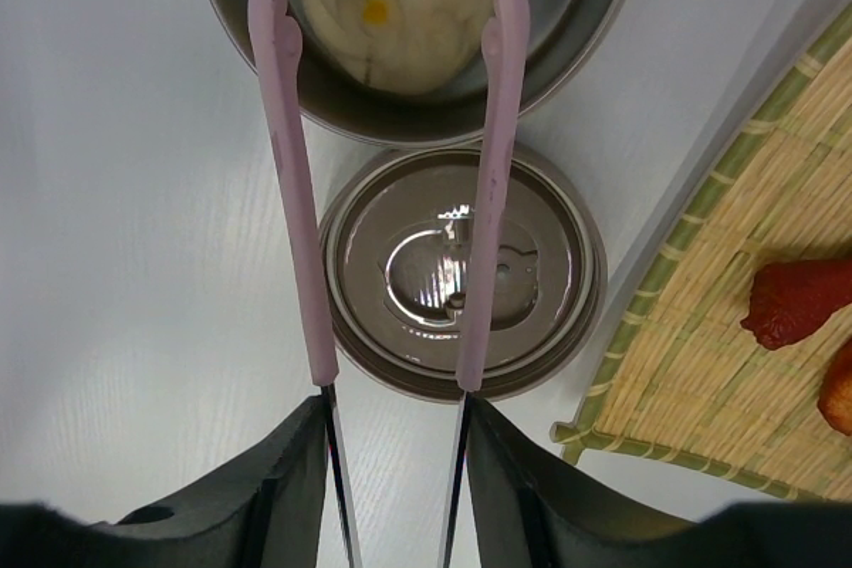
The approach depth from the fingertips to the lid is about 9.3 cm.
